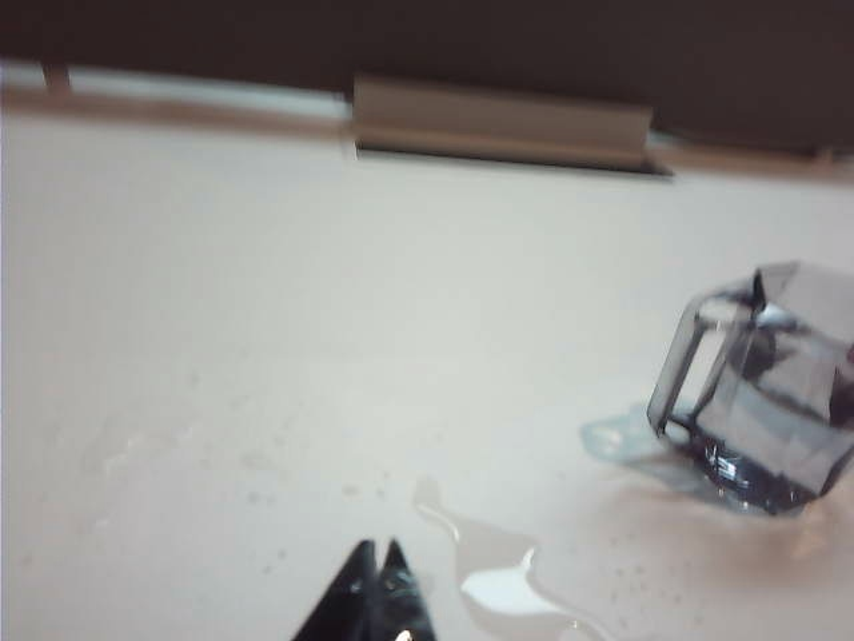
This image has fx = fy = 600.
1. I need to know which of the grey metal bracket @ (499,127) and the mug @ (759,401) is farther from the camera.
grey metal bracket
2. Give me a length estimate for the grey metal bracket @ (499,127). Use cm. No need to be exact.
37
